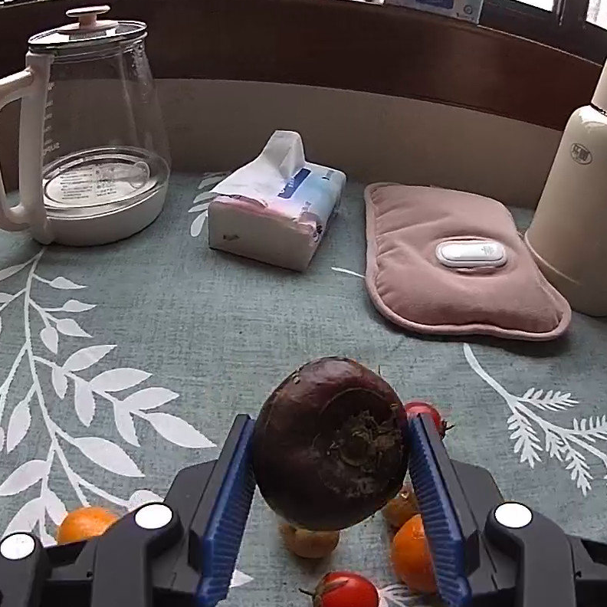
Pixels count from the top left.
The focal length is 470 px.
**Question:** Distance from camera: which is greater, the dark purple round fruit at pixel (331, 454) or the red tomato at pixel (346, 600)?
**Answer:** The red tomato is further away.

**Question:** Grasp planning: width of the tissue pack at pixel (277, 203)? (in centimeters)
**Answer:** My estimate is 10.0cm.

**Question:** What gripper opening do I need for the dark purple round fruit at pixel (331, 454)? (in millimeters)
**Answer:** It measures about 41mm.

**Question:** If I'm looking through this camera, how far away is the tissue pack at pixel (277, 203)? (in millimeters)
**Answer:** 378mm or so.

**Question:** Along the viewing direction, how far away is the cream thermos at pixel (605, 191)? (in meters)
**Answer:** I'd say 0.356m.

